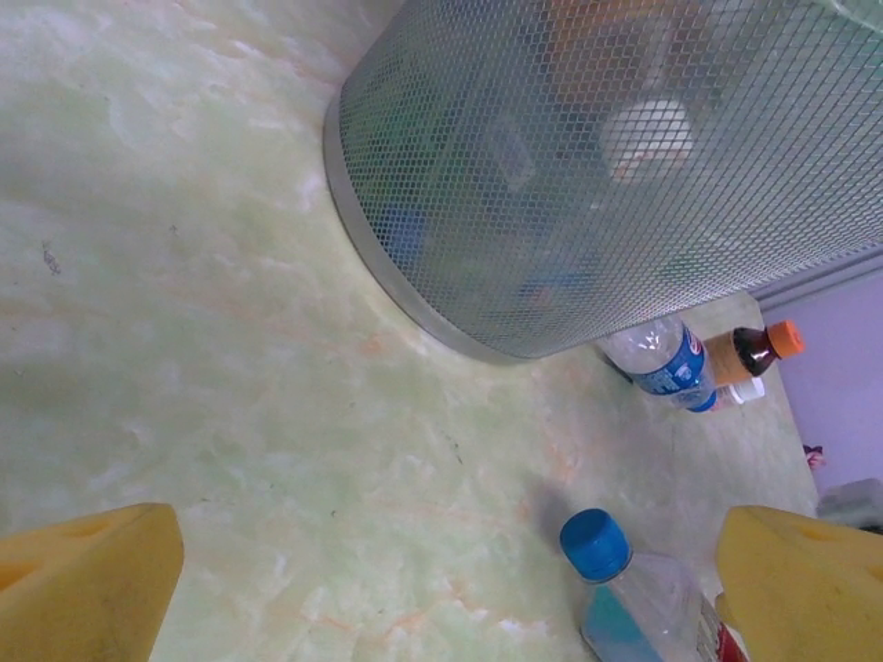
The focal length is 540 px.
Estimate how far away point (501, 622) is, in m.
0.25
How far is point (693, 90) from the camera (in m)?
0.16
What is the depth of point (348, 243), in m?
0.28
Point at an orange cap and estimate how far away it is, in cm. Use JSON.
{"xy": [787, 341], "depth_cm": 43.2}
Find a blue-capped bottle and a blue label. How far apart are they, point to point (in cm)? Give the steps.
Blue-capped bottle: at (657, 352), depth: about 36.8 cm
Blue label: at (682, 373), depth: about 38.9 cm
Gap in the image plane: about 3.1 cm
Depth gap = 38.9 - 36.8 = 2.1 cm
Total distance = sqrt(gap in the image plane^2 + depth gap^2) = sqrt(3.1^2 + 2.1^2) = 3.7 cm
